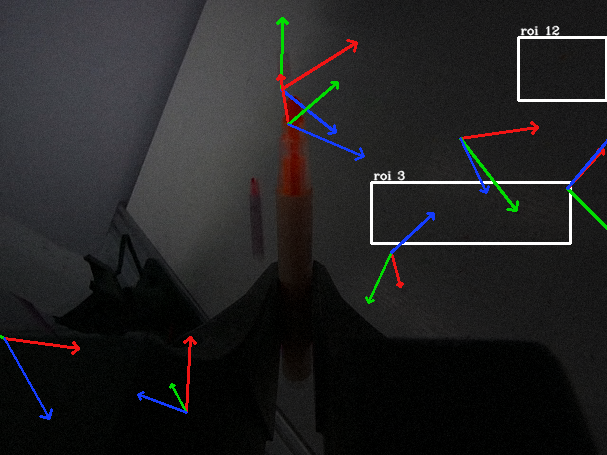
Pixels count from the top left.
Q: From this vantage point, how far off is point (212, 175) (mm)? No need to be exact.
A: 546 millimetres.
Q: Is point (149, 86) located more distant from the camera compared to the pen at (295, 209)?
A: Yes.
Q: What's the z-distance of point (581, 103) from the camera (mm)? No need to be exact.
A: 261 millimetres.
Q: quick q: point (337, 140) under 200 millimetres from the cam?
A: No.
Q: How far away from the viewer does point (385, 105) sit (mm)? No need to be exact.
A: 370 millimetres.
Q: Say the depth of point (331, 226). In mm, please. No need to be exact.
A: 389 millimetres.
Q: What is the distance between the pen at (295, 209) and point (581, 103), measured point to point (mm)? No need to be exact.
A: 263 millimetres.
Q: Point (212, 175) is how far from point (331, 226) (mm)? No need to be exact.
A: 240 millimetres.
